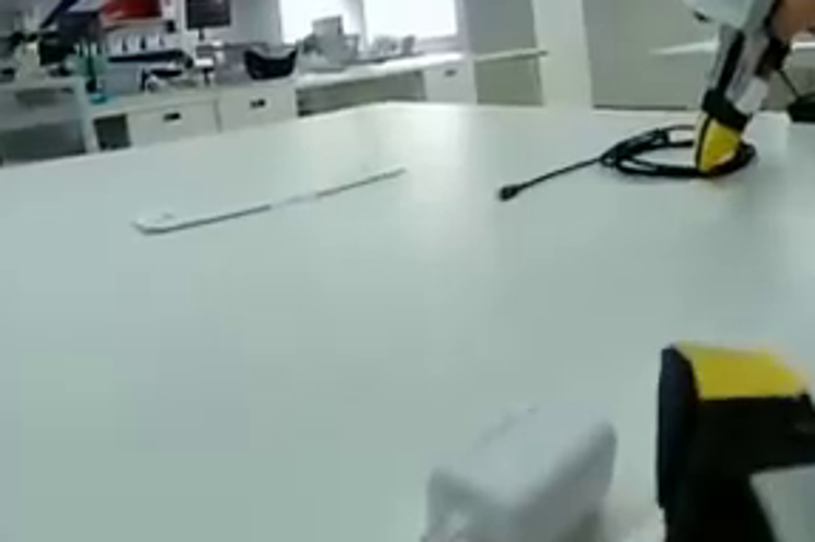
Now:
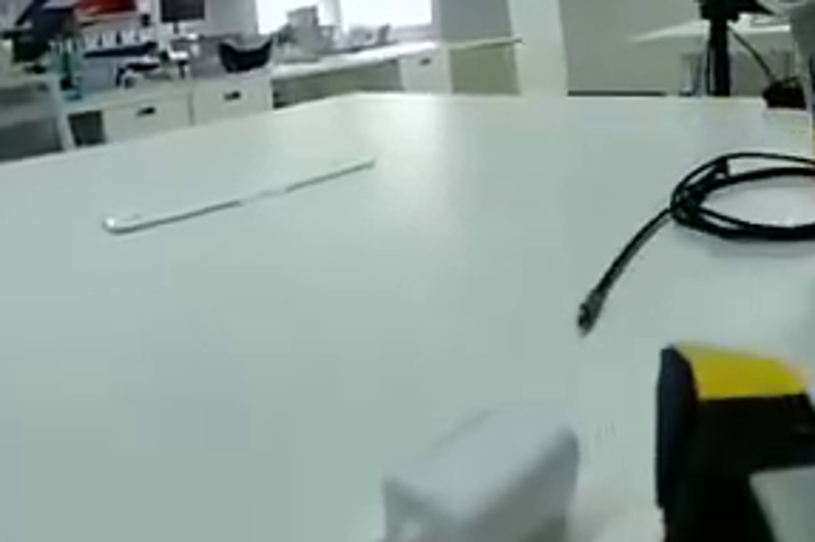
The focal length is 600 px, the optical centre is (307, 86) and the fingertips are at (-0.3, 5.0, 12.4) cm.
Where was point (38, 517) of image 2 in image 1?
[46, 514]
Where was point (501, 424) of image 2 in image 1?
[540, 421]
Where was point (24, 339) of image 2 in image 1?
[42, 333]
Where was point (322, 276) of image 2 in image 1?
[354, 280]
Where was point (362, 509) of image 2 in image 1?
[399, 505]
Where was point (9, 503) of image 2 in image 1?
[15, 502]
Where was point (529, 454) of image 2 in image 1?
[572, 448]
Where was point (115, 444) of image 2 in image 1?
[143, 439]
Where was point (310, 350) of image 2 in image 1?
[345, 351]
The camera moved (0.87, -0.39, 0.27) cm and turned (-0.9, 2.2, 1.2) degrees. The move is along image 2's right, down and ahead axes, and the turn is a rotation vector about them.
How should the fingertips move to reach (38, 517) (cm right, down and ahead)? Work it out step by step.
Same point in image 1: (46, 514)
Lens distortion: too large to triangulate
Depth by eye ~ 15.1 cm
Right of the camera ~ -9.3 cm
Down from the camera ~ 14.9 cm
From the fingertips = (right, down, depth) - fingertips = (-9.3, 14.9, 15.1) - (-0.3, 5.0, 12.4) = (-9.0, 9.9, 2.7) cm
If I closed now, would that point be between the fingertips? no
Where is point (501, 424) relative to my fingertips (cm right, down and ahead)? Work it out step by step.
Same point in image 1: (540, 421)
Lens distortion: too large to triangulate
Depth by eye ~ 13.5 cm
Right of the camera ~ 5.2 cm
Down from the camera ~ 9.0 cm
From the fingertips = (right, down, depth) - fingertips = (5.2, 9.0, 13.5) - (-0.3, 5.0, 12.4) = (5.5, 4.0, 1.1) cm
If I closed now, would that point be between the fingertips? no
